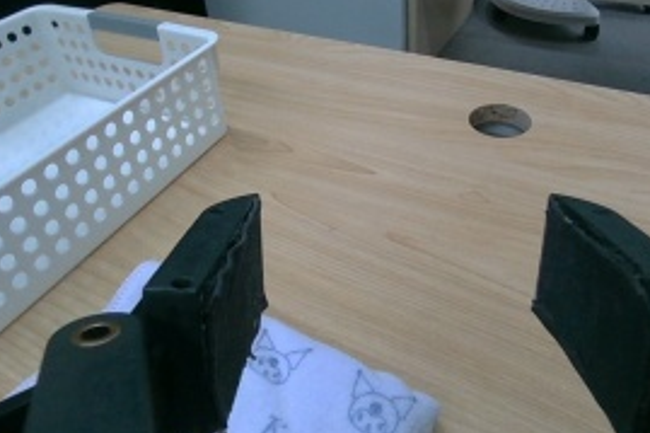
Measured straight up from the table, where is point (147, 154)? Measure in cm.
Measured up from the table, point (147, 154) is at 3.7 cm.

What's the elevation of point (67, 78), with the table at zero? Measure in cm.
Relative to the table, the height of point (67, 78) is 1.8 cm.

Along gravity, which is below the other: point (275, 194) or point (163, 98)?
Of point (275, 194) and point (163, 98), point (275, 194) is lower.

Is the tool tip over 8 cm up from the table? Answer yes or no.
Yes

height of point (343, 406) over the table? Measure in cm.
Measured up from the table, point (343, 406) is at 2.9 cm.

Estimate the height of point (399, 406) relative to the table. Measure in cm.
Relative to the table, the height of point (399, 406) is 2.9 cm.

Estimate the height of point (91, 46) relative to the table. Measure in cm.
Point (91, 46) is 5.4 cm above the table.

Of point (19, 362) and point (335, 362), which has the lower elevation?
The one that's lower is point (19, 362).

